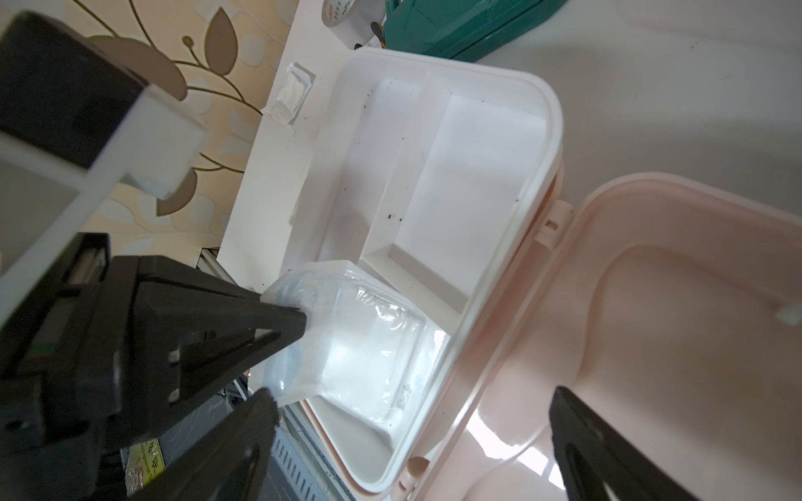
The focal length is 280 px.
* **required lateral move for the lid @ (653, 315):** Right.
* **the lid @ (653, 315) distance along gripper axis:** 42 millimetres.
